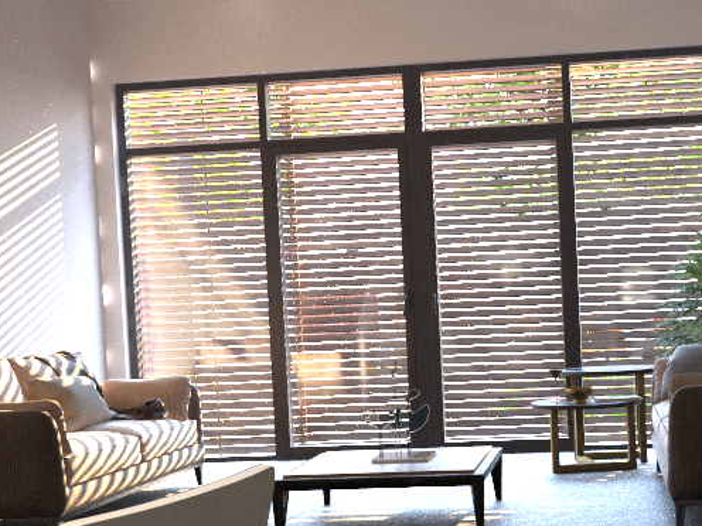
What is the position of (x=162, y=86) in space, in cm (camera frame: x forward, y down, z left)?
(980, -132, 141)

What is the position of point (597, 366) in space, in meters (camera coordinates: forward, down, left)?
(8.82, 0.74, -1.76)

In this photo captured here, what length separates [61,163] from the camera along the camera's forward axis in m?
9.18

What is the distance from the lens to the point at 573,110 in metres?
9.24

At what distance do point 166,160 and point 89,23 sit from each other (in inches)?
45.2

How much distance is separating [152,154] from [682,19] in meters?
4.07

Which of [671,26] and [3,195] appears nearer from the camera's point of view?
[3,195]

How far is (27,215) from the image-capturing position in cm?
859

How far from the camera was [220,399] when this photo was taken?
9712 millimetres

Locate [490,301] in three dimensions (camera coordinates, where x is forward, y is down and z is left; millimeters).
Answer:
(9321, 290, -1042)

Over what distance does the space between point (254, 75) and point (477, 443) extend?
127 inches

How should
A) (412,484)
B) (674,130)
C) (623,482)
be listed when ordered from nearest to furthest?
(412,484)
(623,482)
(674,130)

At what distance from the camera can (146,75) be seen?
9723 mm

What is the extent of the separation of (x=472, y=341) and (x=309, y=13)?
270cm

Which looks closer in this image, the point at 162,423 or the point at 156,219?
the point at 162,423

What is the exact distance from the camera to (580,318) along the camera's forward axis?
9.18 meters

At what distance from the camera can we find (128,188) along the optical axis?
9.83 m

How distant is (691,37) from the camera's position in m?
8.92

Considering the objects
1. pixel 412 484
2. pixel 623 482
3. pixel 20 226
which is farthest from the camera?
pixel 20 226

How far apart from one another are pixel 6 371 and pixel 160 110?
317cm

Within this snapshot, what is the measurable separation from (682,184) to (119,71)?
4.29 meters

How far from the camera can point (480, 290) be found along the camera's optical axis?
934 cm

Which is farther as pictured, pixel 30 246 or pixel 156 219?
pixel 156 219
